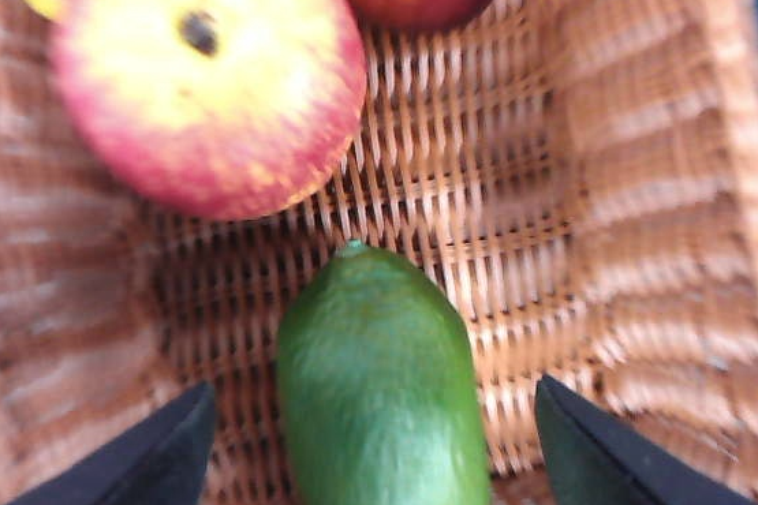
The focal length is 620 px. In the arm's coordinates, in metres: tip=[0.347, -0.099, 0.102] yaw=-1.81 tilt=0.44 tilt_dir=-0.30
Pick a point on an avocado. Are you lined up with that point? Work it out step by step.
Avocado: pixel (374, 369)
Where the gripper would land: (380, 385)
Gap right in the image ≈ -0.001 m
Gap up in the image ≈ 0.004 m
Image right, in the arm's axes = (cos(yaw), sin(yaw)) = (cos(-1.81), sin(-1.81)) = (-0.237, -0.972)
Image up, in the arm's axes = (-sin(yaw), cos(yaw)) = (0.972, -0.237)
Move = gap right × image right + gap up × image up = -0.001 × (-0.237, -0.972) + 0.004 × (0.972, -0.237) = (0.004, 0.000) m
Target = tip + move = (0.347, -0.099) + (0.004, 0.000) = (0.351, -0.099) m
Length of the move = √(0.004² + 0.000²) = 0.004 m
Lined up (within 0.02 m)? 0.004 < 0.02, so yes
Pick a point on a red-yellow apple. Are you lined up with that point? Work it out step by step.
Red-yellow apple: pixel (208, 52)
Where the gripper would land: (380, 385)
Gap right in the image ≈ -0.035 m
Gap up in the image ≈ 0.071 m
Image right, in the arm's axes = (cos(yaw), sin(yaw)) = (cos(-1.81), sin(-1.81)) = (-0.237, -0.972)
Image up, in the arm's axes = (-sin(yaw), cos(yaw)) = (0.972, -0.237)
Move = gap right × image right + gap up × image up = -0.035 × (-0.237, -0.972) + 0.071 × (0.972, -0.237) = (0.077, 0.017) m
Target = tip + move = (0.347, -0.099) + (0.077, 0.017) = (0.424, -0.082) m
Length of the move = √(0.077² + 0.017²) = 0.079 m
Lined up (within 0.02 m)? 0.079 ≥ 0.02, so no
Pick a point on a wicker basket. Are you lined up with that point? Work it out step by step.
Wicker basket: pixel (568, 154)
Where the gripper would land: (380, 385)
Gap right in the image ≈ 0.061 m
Gap up in the image ≈ 0.064 m
Image right, in the arm's axes = (cos(yaw), sin(yaw)) = (cos(-1.81), sin(-1.81)) = (-0.237, -0.972)
Image up, in the arm's axes = (-sin(yaw), cos(yaw)) = (0.972, -0.237)
Move = gap right × image right + gap up × image up = 0.061 × (-0.237, -0.972) + 0.064 × (0.972, -0.237) = (0.048, -0.074) m
Target = tip + move = (0.347, -0.099) + (0.048, -0.074) = (0.395, -0.173) m
Length of the move = √(0.048² + (-0.074)²) = 0.088 m
Lined up (within 0.02 m)? 0.088 ≥ 0.02, so no
